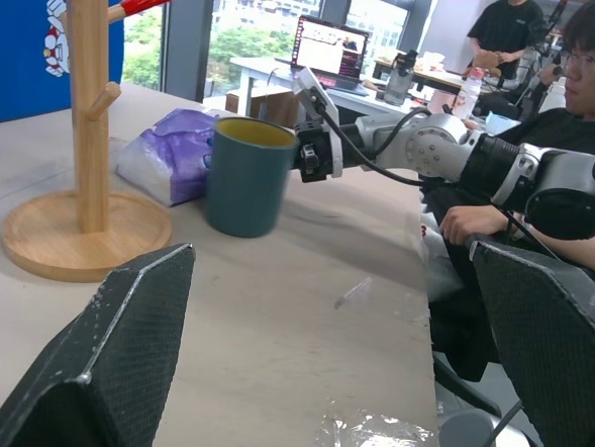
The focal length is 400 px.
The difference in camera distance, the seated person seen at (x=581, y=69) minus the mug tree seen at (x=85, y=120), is fifty-five centimetres.
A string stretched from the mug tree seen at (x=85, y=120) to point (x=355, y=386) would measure twenty-five centimetres.
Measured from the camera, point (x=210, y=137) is forty-three centimetres away.
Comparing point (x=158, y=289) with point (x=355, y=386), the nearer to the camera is point (x=158, y=289).
